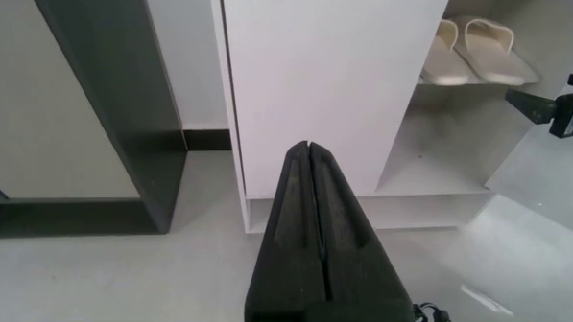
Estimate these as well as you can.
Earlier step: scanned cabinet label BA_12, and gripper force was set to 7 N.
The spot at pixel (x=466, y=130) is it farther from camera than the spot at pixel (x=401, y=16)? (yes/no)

Yes

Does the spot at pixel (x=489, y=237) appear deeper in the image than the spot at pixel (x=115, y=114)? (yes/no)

Yes

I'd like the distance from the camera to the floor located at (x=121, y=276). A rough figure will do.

52 cm

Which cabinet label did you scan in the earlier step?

I scanned cabinet label BA_12.

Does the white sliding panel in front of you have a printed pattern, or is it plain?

The white panel is plain, with no printed pattern on it.

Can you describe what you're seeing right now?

I see my dark gripper pointing toward a low white cabinet with a plain panel and a pair of pale slippers on its upper right shelf, with a grey floor below and a dark-framed panel on the left.

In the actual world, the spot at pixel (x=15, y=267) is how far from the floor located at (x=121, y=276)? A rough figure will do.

18 cm

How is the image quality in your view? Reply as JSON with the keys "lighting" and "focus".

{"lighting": "moderate indoor light", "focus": "slightly soft"}

